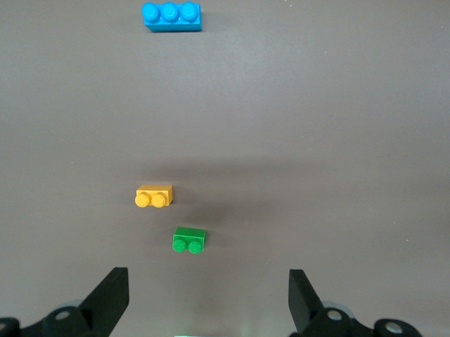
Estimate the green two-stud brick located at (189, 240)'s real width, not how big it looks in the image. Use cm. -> Approximately 6.5 cm.
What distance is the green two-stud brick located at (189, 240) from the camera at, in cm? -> It's 54.3 cm away.
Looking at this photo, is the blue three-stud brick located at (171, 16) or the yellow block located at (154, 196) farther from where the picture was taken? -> The yellow block, I'd say.
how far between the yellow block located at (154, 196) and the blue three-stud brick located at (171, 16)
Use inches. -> Straight line: 12.3 in.
